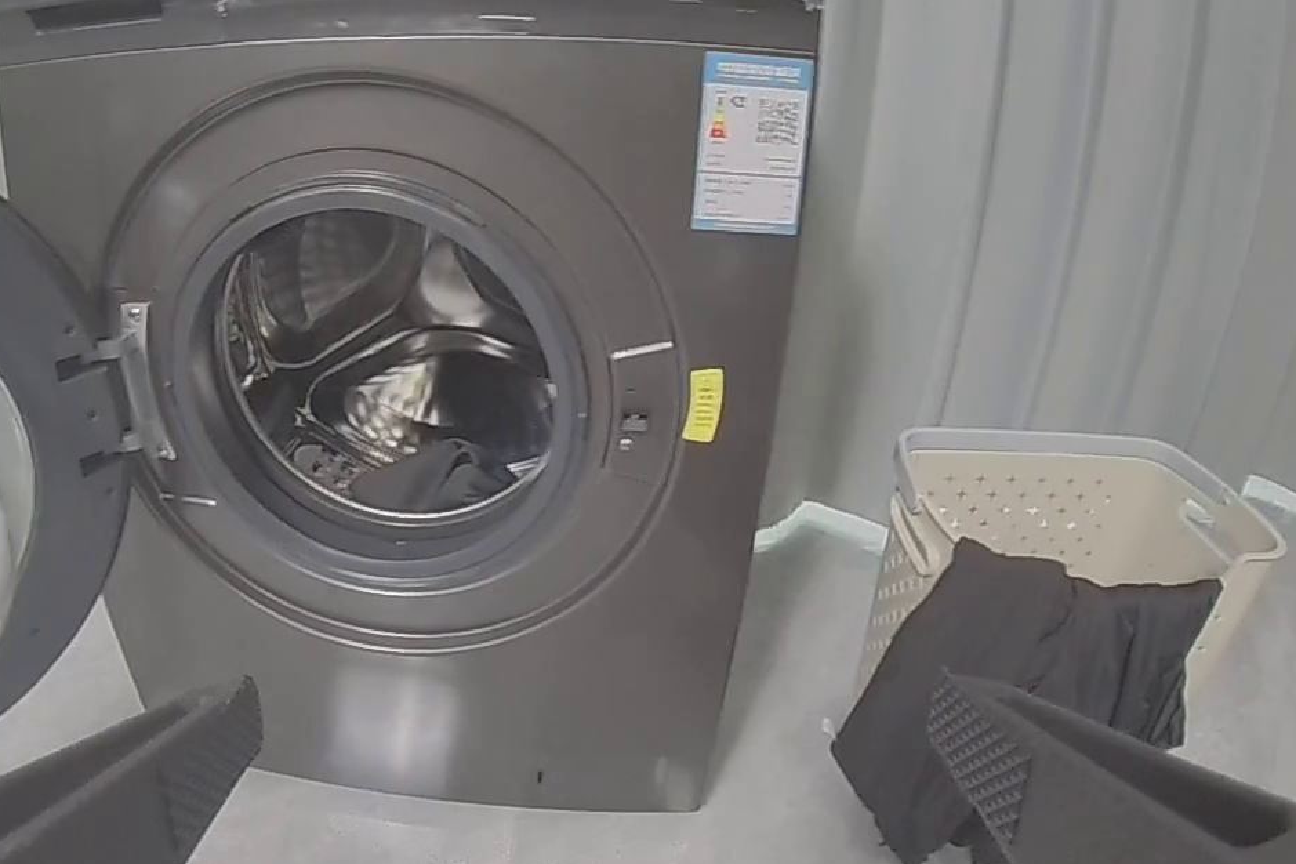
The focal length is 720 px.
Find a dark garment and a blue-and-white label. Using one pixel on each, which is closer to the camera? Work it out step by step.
Dark garment: pixel (1073, 642), depth ≈ 48.1 cm
Blue-and-white label: pixel (751, 98), depth ≈ 41.9 cm
Compare the depths: 41.9 < 48.1
Closer: blue-and-white label
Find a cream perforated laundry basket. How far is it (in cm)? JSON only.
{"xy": [1120, 509], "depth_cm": 73.2}
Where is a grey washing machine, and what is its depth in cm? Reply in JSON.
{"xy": [355, 341], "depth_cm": 81.6}
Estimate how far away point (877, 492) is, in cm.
113.0
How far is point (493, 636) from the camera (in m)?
0.56
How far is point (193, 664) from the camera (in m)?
0.60
